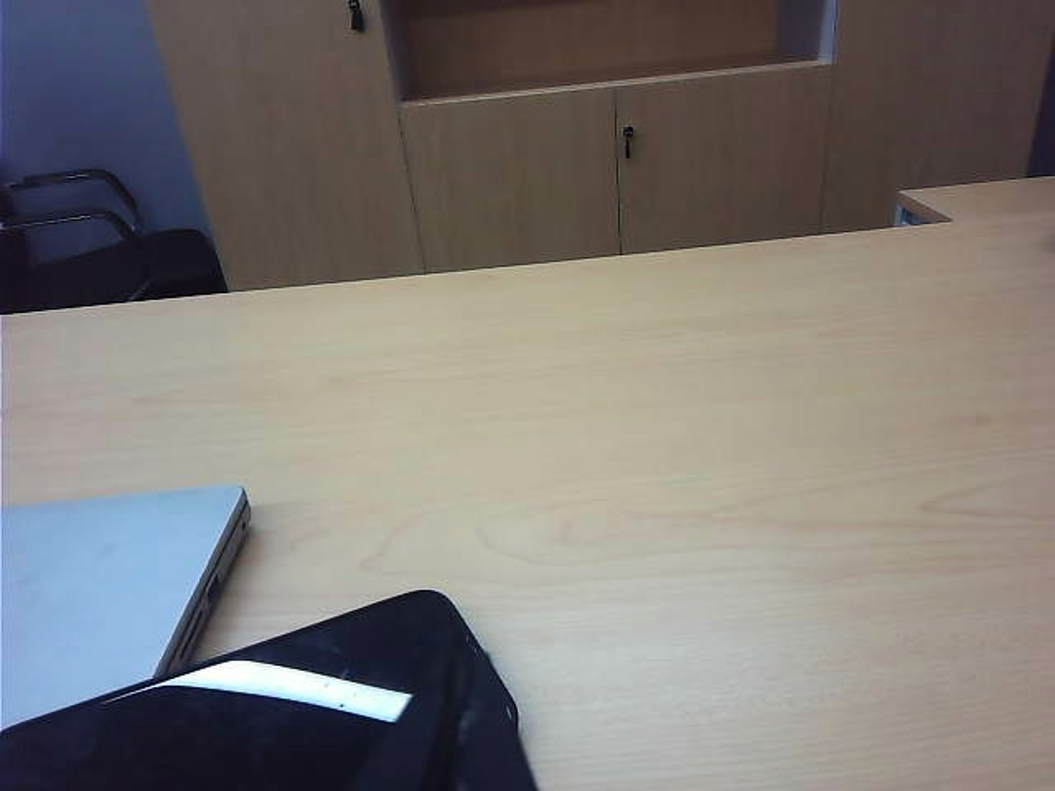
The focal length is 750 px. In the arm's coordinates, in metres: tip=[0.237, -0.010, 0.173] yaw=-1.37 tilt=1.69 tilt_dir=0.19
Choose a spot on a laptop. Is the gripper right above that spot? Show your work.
Laptop: at (111, 584)
Going straight down, the gripper lands: below the image
Gap right in the image ~ -0.189 m
Gap up in the image ~ 0.189 m
Image right, in the arm's axes = (cos(yaw), sin(yaw)) = (cos(-1.37), sin(-1.37)) = (0.199, -0.980)
Image up, in the arm's axes = (-sin(yaw), cos(yaw)) = (0.980, 0.199)
Move = gap right * image right + gap up * image up = -0.189 * (0.199, -0.980) + 0.189 * (0.980, 0.199) = (0.148, 0.223) m
Target = tip + move = (0.237, -0.010) + (0.148, 0.223) = (0.385, 0.213) m
Length of the move = sqrt(0.148**2 + 0.223**2) = 0.268 m
Lined up (within 0.02 m)? 0.268 >= 0.02, so no
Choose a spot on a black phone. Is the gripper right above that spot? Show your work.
Black phone: at (383, 696)
Going straight down, the gripper lands: below the image
Gap right in the image ~ -0.060 m
Gap up in the image ~ 0.128 m
Image right, in the arm's axes = (cos(yaw), sin(yaw)) = (cos(-1.37), sin(-1.37)) = (0.199, -0.980)
Image up, in the arm's axes = (-sin(yaw), cos(yaw)) = (0.980, 0.199)
Move = gap right * image right + gap up * image up = -0.060 * (0.199, -0.980) + 0.128 * (0.980, 0.199) = (0.113, 0.084) m
Target = tip + move = (0.237, -0.010) + (0.113, 0.084) = (0.350, 0.074) m
Length of the move = sqrt(0.113**2 + 0.084**2) = 0.141 m
Lined up (within 0.02 m)? 0.141 >= 0.02, so no
